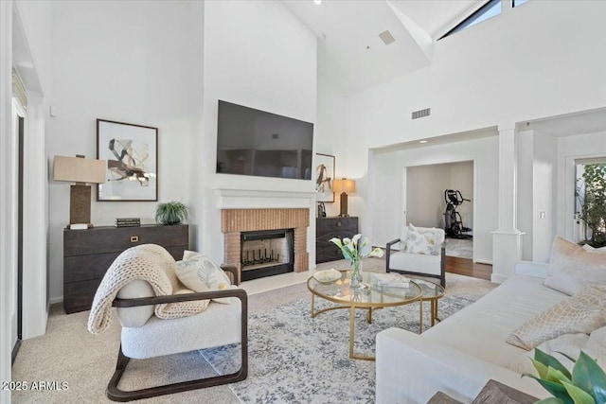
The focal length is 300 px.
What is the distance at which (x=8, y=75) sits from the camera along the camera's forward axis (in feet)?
4.75

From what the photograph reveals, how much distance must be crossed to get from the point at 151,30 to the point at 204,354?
13.4 ft

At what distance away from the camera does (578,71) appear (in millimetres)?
3773

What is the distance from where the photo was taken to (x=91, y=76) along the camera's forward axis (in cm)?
367

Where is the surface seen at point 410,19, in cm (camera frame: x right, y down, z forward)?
(173, -294, 486)

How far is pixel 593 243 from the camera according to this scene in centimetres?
518

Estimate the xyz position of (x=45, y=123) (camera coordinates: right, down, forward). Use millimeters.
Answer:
(-2592, -793, 3045)

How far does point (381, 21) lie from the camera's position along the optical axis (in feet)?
15.6

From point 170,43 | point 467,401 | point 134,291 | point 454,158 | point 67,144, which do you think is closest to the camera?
point 467,401

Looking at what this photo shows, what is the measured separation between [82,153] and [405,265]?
4.31 metres

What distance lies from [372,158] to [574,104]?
3444 mm

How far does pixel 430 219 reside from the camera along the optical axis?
884 cm

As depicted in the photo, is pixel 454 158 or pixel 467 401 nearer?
pixel 467 401

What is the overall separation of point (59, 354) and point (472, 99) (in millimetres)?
5814

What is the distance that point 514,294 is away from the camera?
97.3 inches

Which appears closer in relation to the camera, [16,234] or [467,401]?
[467,401]

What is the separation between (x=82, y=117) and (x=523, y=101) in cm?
575

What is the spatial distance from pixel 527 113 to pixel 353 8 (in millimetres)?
2953

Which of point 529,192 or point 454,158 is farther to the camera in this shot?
point 454,158

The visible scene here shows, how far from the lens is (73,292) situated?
3.17 meters

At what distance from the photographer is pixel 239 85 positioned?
4.28 meters

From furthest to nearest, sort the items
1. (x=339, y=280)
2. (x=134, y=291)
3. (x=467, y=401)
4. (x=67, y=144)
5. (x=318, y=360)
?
(x=67, y=144) → (x=339, y=280) → (x=318, y=360) → (x=134, y=291) → (x=467, y=401)

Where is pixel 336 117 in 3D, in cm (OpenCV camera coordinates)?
(73, -183, 657)
